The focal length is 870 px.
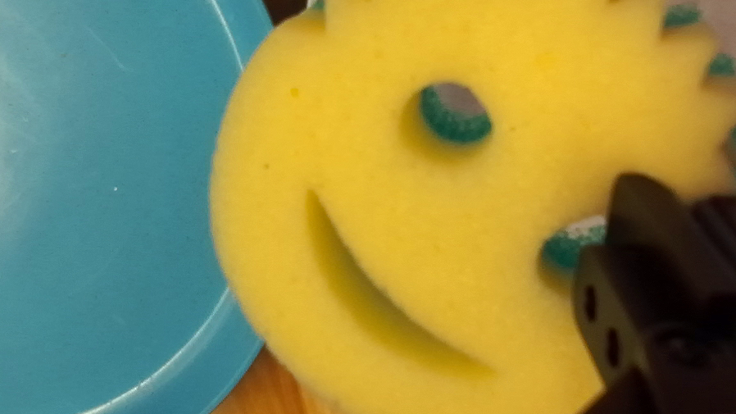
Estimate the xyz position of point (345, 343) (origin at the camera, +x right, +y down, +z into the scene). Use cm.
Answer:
(-0.4, 2.6, 16.5)

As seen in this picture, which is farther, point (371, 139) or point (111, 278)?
point (111, 278)

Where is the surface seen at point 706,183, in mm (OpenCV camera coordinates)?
(56, -4, 149)

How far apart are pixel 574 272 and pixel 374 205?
0.130ft

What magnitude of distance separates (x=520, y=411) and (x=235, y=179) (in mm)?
69

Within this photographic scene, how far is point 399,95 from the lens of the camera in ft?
0.49

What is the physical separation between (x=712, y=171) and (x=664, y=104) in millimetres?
14

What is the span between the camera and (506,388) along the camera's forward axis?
16.4 cm

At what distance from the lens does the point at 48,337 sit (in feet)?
0.97

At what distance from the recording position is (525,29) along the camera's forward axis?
0.474 feet

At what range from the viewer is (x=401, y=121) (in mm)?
152

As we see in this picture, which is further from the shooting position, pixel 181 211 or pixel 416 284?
pixel 181 211

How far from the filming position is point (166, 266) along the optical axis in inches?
11.37

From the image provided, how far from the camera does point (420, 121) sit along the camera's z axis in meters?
0.16

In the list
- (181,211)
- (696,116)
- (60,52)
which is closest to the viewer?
(696,116)

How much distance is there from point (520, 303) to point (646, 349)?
0.05 meters

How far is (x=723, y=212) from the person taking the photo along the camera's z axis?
13.9cm

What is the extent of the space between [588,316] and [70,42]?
0.598ft

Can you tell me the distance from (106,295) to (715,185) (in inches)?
8.19

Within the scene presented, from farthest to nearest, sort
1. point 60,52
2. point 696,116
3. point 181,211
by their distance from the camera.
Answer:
point 181,211 → point 60,52 → point 696,116

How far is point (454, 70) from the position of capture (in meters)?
0.15

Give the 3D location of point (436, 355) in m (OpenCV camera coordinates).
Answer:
(0.013, 0.029, 0.167)

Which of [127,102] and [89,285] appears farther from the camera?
[89,285]
